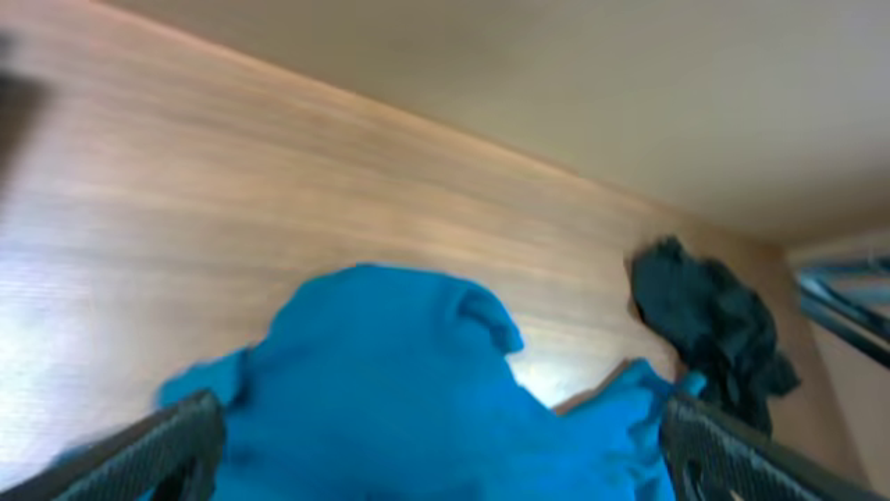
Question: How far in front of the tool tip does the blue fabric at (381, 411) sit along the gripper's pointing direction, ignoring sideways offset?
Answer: 7.9 inches

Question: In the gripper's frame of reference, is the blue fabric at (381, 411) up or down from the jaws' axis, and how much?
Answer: down: 8.1 inches

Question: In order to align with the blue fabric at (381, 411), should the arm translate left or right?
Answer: left

